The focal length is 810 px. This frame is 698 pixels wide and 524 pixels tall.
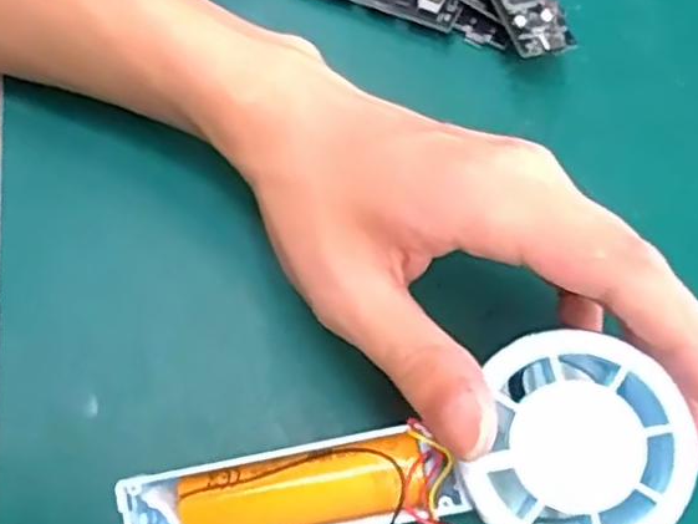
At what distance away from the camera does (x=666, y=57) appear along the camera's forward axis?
33.3cm

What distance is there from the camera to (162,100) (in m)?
0.264

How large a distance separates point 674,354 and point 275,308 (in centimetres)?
13.2

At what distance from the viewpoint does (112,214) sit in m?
0.295

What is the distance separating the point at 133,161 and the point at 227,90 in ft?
0.238

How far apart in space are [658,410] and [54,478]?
18.4cm

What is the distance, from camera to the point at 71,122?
0.309 m

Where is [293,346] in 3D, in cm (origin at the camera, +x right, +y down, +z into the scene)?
(-2.0, 2.9, 27.5)

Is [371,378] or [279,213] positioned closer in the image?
[279,213]

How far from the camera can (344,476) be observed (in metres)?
0.227

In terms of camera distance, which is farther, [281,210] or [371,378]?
[371,378]

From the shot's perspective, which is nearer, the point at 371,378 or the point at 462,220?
the point at 462,220

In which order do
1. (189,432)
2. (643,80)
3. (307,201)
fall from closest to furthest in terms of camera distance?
(307,201) → (189,432) → (643,80)

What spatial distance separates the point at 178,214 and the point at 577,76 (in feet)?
0.553

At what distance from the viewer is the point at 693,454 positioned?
203 mm

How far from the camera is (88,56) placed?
0.267 m

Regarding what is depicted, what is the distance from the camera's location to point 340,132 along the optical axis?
230 mm

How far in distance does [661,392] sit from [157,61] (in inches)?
6.89

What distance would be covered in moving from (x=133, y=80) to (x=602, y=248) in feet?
0.520

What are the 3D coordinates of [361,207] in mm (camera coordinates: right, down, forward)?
(3, -14, 216)

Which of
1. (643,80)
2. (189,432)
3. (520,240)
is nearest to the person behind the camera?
(520,240)

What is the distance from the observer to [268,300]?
0.923ft

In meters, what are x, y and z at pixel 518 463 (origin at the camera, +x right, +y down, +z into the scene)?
(0.042, 0.051, 0.204)
